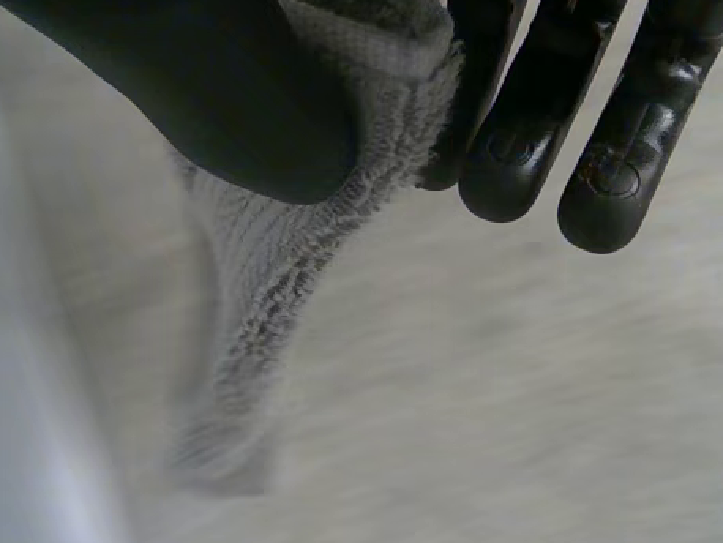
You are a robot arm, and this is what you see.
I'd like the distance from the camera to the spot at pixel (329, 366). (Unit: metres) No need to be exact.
Close to 0.59 metres.
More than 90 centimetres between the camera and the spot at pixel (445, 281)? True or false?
false
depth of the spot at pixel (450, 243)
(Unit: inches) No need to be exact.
Around 24 inches.
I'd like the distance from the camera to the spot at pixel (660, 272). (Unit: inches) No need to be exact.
23 inches or so.
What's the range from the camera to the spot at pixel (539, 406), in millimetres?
The depth is 569 millimetres.
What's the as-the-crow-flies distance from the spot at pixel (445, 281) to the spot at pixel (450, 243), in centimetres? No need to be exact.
Around 4 centimetres.
